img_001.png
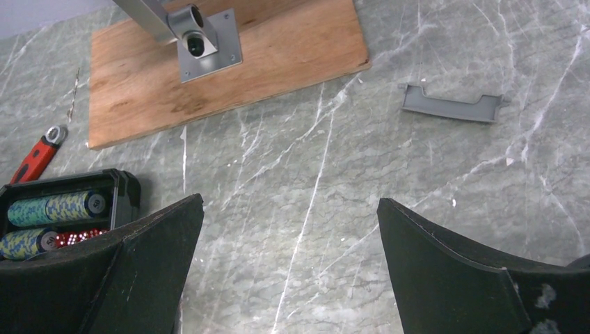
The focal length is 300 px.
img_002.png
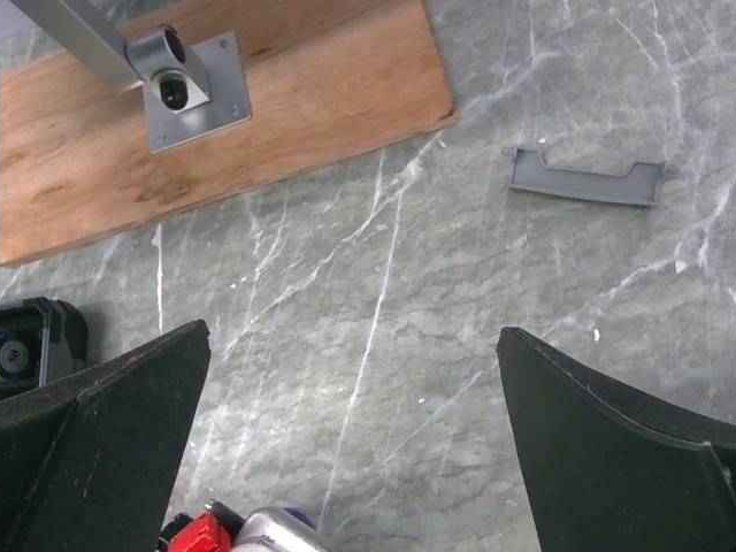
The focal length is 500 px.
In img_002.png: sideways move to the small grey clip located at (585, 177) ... Right: 16.5 cm
